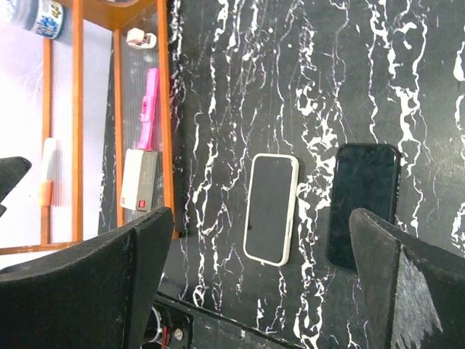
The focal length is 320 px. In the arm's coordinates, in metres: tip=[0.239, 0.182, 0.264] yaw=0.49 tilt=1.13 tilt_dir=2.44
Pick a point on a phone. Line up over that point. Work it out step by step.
Phone: pixel (367, 171)
Spot straight below the gripper: (406, 215)
Gap right in the picture ≈ -0.037 m
Gap up in the picture ≈ 0.052 m
Picture right, in the arm's axes = (cos(yaw), sin(yaw)) = (cos(0.49), sin(0.49)) = (0.882, 0.471)
Picture up, in the arm's axes = (-sin(yaw), cos(yaw)) = (-0.471, 0.882)
Move = gap right · picture right + gap up · picture up = -0.037 · (0.882, 0.471) + 0.052 · (-0.471, 0.882) = (-0.057, 0.028) m
Goal = tip + move = (0.239, 0.182) + (-0.057, 0.028) = (0.182, 0.210) m
Length of the move = √((-0.057)² + 0.028²) = 0.064 m
Lined up before the move (within 0.02 m)? 0.064 ≥ 0.02, so no
